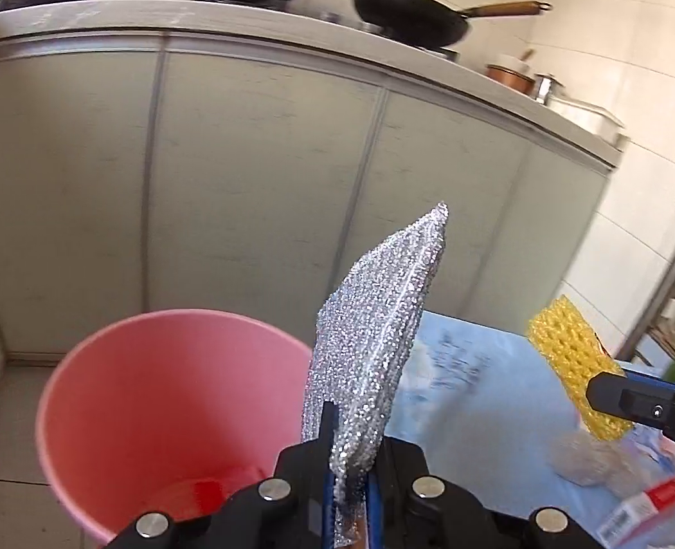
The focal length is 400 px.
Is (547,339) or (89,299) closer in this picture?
(547,339)

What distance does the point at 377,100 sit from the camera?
681 millimetres

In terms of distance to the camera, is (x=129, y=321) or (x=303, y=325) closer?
(x=129, y=321)

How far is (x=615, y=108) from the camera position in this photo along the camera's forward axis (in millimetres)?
913

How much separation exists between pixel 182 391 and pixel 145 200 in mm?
434

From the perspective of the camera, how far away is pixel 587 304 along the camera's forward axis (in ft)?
3.394

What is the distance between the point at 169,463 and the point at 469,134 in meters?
0.789

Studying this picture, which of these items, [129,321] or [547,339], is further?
[129,321]

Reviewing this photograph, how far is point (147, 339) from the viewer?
12.14 inches

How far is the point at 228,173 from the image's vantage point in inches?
26.49

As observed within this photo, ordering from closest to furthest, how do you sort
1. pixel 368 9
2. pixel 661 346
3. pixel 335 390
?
pixel 335 390 → pixel 661 346 → pixel 368 9

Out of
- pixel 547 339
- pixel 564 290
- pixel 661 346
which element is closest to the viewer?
pixel 547 339

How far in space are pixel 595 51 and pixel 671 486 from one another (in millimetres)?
1309

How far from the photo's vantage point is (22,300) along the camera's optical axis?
2.086 feet

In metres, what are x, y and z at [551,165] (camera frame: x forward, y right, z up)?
(0.874, 0.534, 0.287)

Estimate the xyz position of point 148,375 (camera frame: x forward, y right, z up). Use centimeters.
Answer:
(31.8, -17.0, -8.6)

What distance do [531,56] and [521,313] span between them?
0.878m

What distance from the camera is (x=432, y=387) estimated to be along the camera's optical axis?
32.7 cm

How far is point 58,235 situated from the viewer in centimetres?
60.9

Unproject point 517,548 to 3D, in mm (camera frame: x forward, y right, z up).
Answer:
(59, 36, -54)

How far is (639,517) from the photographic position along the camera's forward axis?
0.608ft

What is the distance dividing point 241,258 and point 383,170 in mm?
327

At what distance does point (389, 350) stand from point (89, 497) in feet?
0.854
